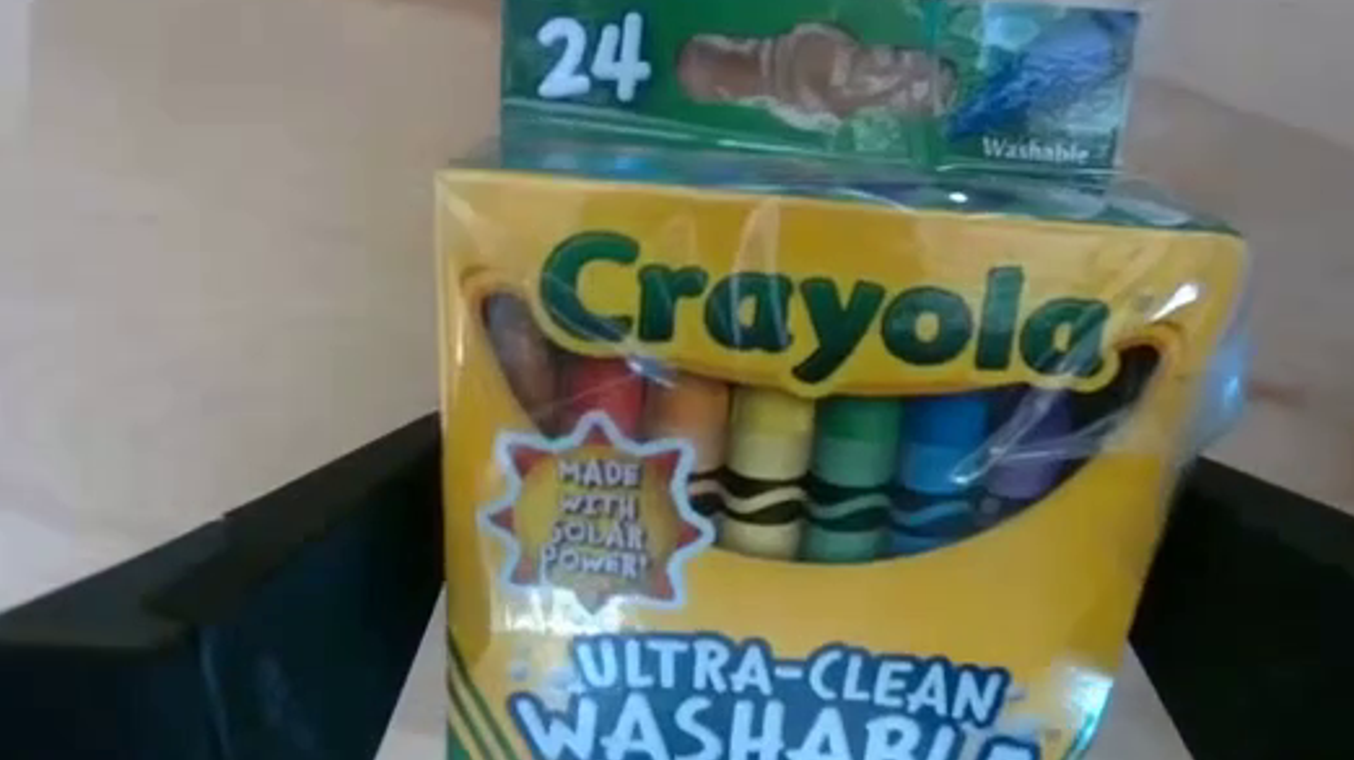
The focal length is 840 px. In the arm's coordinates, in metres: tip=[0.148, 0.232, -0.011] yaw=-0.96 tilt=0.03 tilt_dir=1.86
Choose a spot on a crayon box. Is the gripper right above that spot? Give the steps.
Crayon box: at (833, 460)
Going straight down, the gripper lands at: (775, 446)
Error right in the image ≈ 0.003 m
Error up in the image ≈ 0.016 m
Image right, in the arm's axes = (cos(yaw), sin(yaw)) = (cos(-0.96), sin(-0.96)) = (0.574, -0.819)
Image up, in the arm's axes = (-sin(yaw), cos(yaw)) = (0.819, 0.574)
Move = error right × image right + error up × image up = 0.003 × (0.574, -0.819) + 0.016 × (0.819, 0.574) = (0.015, 0.007) m
New position = tip + move = (0.148, 0.232) + (0.015, 0.007) = (0.163, 0.239) m
Length of the move = √(0.015² + 0.007²) = 0.017 m
Lined up (within 0.02 m)? 0.017 < 0.02, so yes
